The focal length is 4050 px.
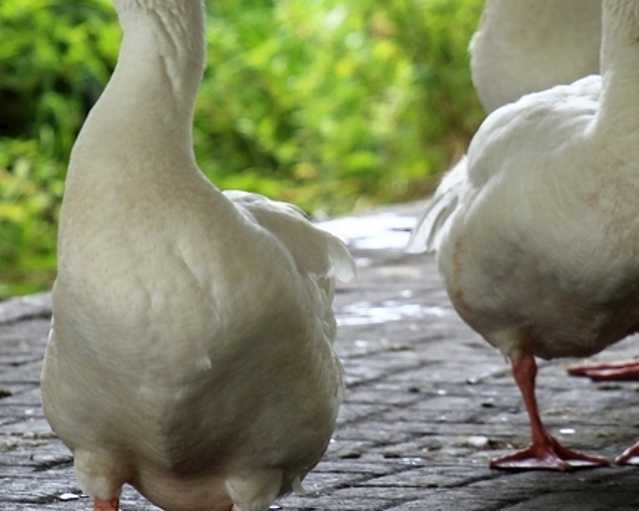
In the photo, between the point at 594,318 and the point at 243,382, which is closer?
the point at 243,382

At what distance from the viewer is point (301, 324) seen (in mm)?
7329

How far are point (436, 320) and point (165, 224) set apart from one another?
19.1 feet

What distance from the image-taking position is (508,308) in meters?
9.59

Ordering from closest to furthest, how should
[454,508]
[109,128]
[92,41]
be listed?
[109,128] → [454,508] → [92,41]

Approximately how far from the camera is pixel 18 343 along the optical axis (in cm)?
1243

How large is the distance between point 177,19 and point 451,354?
473cm

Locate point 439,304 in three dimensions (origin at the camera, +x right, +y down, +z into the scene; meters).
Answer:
(0.39, 0.16, 13.23)

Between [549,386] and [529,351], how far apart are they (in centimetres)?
163

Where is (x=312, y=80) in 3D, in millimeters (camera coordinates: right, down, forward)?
(-30, -776, 17920)

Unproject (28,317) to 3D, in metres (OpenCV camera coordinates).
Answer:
(-0.94, 0.20, 13.09)

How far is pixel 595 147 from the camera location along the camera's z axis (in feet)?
29.9

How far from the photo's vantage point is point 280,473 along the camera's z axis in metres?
7.59

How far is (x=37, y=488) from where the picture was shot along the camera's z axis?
948 cm

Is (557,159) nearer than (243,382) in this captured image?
No

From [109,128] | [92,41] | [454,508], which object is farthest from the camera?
[92,41]

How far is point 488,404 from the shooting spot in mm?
10904

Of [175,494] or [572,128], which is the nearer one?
[175,494]

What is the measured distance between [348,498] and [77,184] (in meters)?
2.22

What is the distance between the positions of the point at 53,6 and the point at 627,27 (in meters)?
8.62

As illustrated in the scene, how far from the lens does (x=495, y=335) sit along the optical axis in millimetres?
9852

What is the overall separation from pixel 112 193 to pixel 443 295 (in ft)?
21.3

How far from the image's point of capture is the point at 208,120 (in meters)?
18.3
